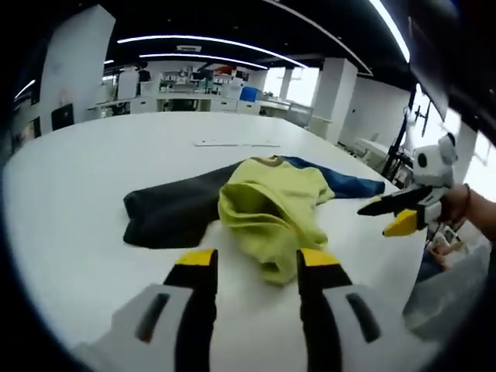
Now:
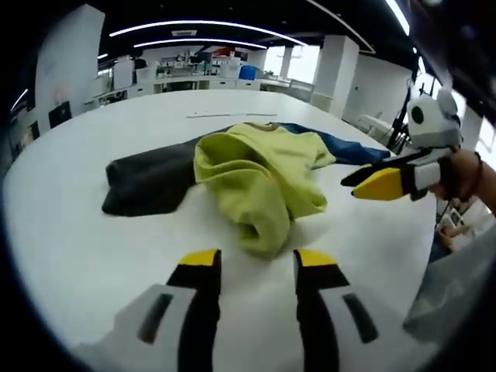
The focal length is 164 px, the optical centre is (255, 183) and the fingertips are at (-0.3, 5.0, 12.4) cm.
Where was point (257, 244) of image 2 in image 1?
[275, 277]
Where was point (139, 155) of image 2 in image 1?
[159, 188]
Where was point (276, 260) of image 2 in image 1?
[288, 286]
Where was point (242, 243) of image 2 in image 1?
[262, 275]
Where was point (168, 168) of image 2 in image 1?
[189, 204]
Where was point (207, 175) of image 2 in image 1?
[232, 221]
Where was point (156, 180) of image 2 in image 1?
[178, 216]
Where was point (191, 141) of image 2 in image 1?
[205, 175]
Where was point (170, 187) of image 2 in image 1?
[192, 224]
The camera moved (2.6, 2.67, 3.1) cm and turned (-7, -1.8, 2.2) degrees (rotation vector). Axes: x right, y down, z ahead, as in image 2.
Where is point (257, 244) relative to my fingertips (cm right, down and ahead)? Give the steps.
Match in image 1: (275, 277)
Lens distortion: too large to triangulate
Depth by eye ≈ 13.2 cm
Right of the camera ≈ 0.1 cm
Down from the camera ≈ 5.2 cm
Offset = (right, down, depth) − fingertips = (0.1, 5.2, 13.2) − (-0.3, 5.0, 12.4) = (0.4, 0.2, 0.8) cm
Between the fingers? maybe
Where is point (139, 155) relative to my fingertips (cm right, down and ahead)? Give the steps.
Match in image 1: (159, 188)
Lens distortion: too large to triangulate
Depth by eye ≈ 19.2 cm
Right of the camera ≈ -16.8 cm
Down from the camera ≈ -4.0 cm
Offset = (right, down, depth) − fingertips = (-16.8, -4.0, 19.2) − (-0.3, 5.0, 12.4) = (-16.5, -9.0, 6.8) cm
Between the fingers? no
